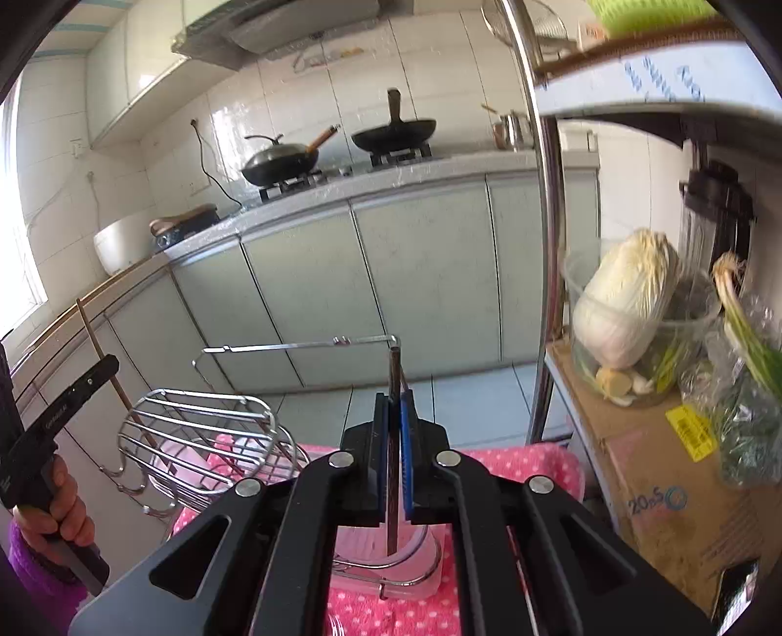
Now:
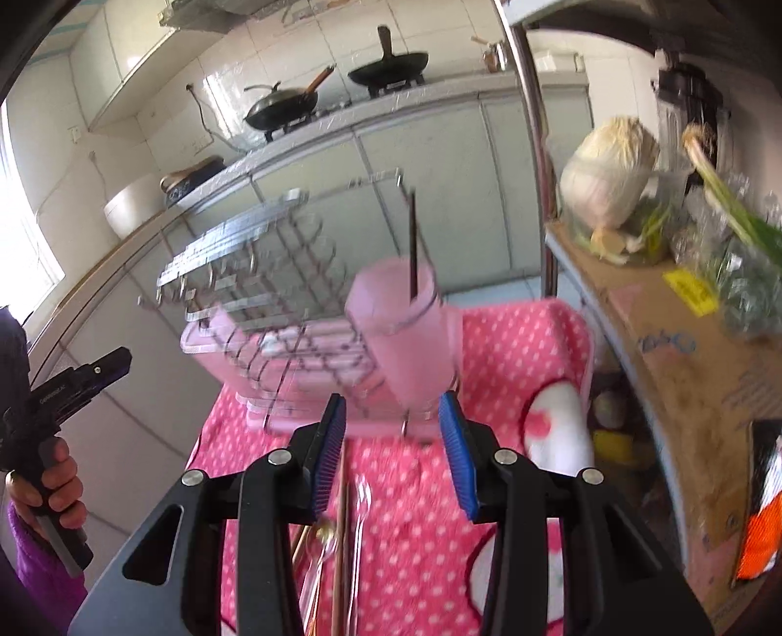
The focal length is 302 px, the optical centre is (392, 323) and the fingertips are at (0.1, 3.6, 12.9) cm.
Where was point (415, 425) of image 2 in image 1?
[392, 590]
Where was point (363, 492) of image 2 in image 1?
[336, 630]
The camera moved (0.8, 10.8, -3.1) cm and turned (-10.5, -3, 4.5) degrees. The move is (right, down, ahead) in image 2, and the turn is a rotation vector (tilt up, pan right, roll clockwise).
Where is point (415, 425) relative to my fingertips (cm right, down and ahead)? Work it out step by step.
In image 1: (392, 590)
Lens distortion: too large to triangulate
Depth ≈ 26.4 cm
Right of the camera ≈ 2.1 cm
Down from the camera ≈ 9.4 cm
Offset = (right, down, depth) - fingertips = (2.1, 9.4, 26.4) - (0.1, 3.6, 12.9) = (2.0, 5.8, 13.5) cm
If I closed now, would that point be between the fingertips? no
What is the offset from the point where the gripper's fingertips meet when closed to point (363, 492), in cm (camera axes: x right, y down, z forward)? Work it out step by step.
In image 1: (336, 630)
Lens distortion: too large to triangulate
Depth ≈ 26.4 cm
Right of the camera ≈ -2.9 cm
Down from the camera ≈ 16.7 cm
Offset = (right, down, depth) - fingertips = (-2.9, 16.7, 26.4) - (0.1, 3.6, 12.9) = (-3.0, 13.1, 13.5) cm
If I closed now, would that point be between the fingertips? no
